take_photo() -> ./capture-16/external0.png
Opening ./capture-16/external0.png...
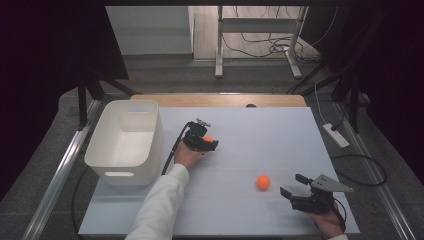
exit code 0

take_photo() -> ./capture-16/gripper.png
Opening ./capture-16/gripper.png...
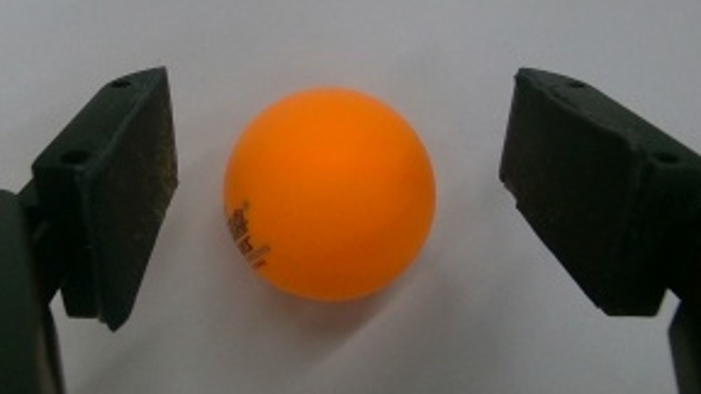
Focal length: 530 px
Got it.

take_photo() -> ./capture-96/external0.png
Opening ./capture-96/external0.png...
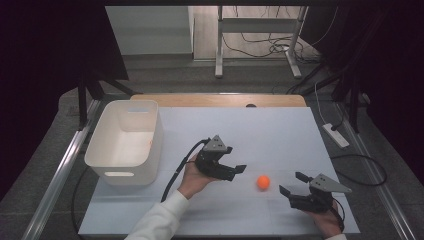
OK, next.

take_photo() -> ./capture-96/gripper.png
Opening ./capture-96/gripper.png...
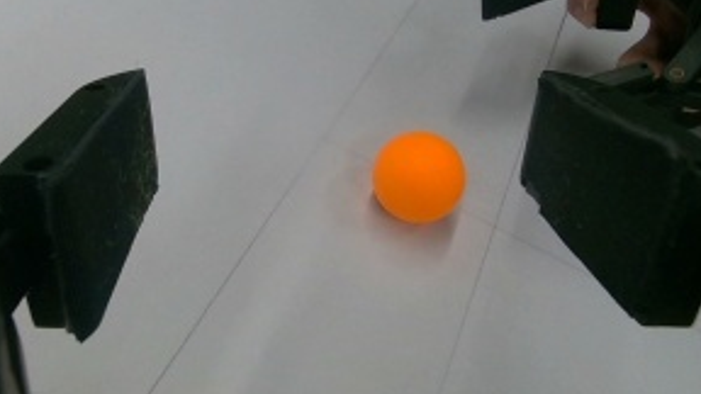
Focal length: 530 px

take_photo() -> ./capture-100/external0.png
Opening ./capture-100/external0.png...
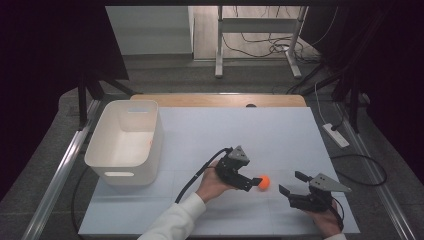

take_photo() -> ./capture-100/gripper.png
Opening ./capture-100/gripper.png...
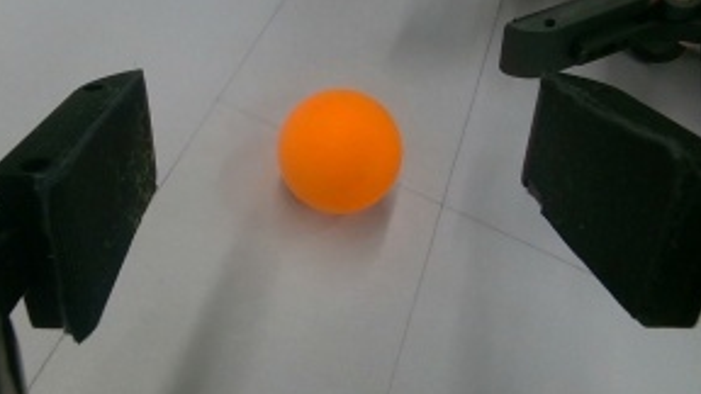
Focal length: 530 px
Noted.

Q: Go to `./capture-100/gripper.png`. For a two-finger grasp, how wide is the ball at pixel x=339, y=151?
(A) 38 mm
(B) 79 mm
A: A
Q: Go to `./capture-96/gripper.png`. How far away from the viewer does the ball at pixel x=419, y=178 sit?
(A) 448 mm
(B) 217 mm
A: B
